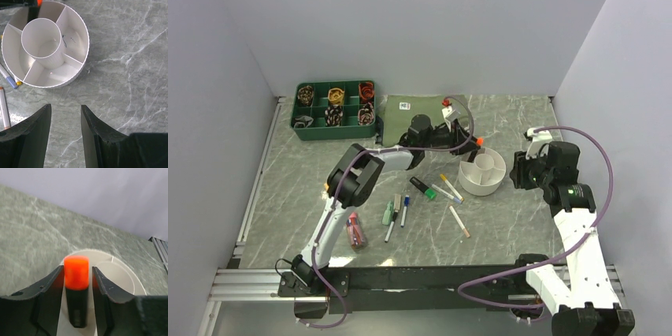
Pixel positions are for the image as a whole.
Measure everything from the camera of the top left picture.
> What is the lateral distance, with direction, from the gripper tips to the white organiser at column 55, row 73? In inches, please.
Left 1.1 in.
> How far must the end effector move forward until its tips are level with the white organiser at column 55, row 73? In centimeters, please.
14.4 cm.
